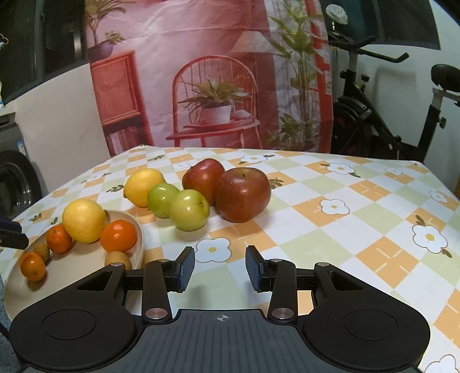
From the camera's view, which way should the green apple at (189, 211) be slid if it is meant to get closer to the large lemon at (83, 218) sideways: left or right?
left
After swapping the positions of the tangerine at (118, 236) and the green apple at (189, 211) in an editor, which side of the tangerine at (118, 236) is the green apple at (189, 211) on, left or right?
left
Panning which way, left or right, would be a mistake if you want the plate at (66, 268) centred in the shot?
right
